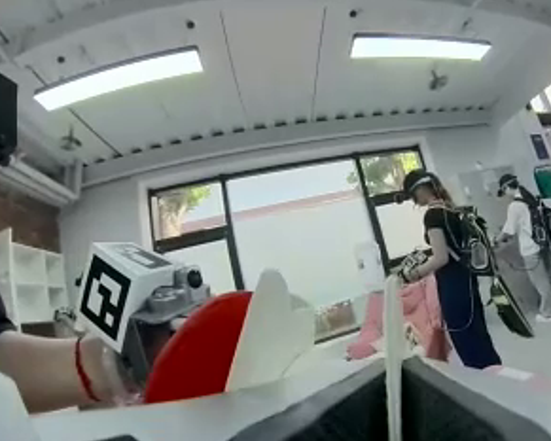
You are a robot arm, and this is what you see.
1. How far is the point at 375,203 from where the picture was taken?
353.3 cm
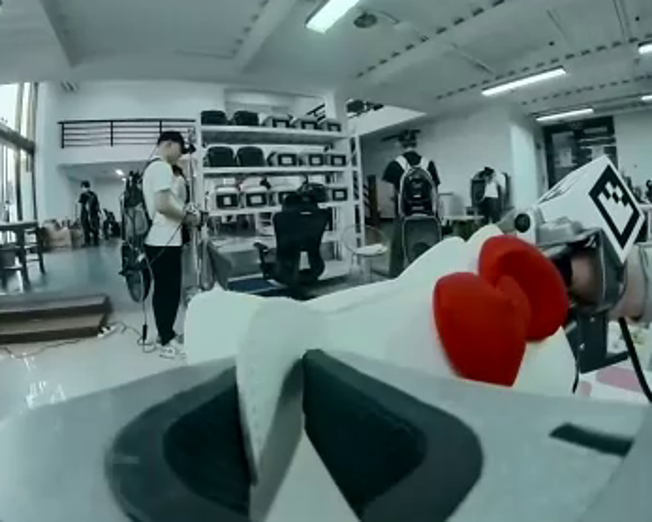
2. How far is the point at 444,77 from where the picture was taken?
393.5 cm
